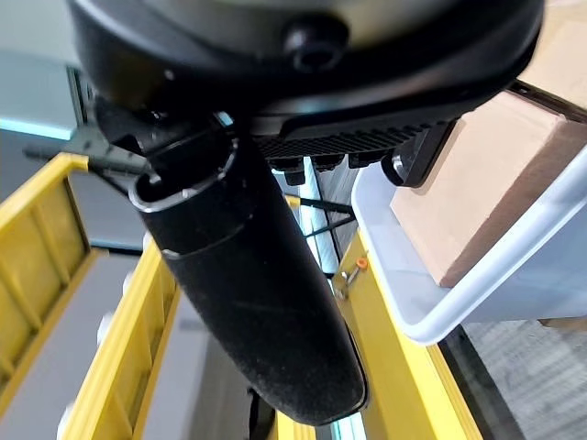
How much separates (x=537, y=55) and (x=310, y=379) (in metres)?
0.500

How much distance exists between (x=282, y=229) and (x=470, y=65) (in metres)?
0.047

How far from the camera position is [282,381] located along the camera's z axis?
78 millimetres

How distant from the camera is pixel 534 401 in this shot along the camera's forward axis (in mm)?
655

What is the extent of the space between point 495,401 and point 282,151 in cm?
99.5

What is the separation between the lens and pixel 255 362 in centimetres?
7.3

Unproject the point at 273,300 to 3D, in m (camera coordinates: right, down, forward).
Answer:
(-0.005, 0.017, 0.066)

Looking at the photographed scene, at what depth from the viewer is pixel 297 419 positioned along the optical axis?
0.294ft

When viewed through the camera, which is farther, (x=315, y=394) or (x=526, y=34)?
(x=315, y=394)

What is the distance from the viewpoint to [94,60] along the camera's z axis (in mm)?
45

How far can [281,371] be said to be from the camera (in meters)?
0.076

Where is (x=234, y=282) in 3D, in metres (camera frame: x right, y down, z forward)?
(-0.014, 0.013, 0.063)

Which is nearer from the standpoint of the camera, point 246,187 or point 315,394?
point 246,187

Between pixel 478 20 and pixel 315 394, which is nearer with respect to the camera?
pixel 478 20

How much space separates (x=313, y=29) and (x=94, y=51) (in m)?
0.035

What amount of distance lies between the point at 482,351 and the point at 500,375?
7.3 centimetres

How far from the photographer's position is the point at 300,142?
0.245 feet

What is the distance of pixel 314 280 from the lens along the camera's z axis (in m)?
0.072

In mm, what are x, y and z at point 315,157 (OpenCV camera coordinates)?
(8, -27, 106)

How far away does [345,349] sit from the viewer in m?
0.081
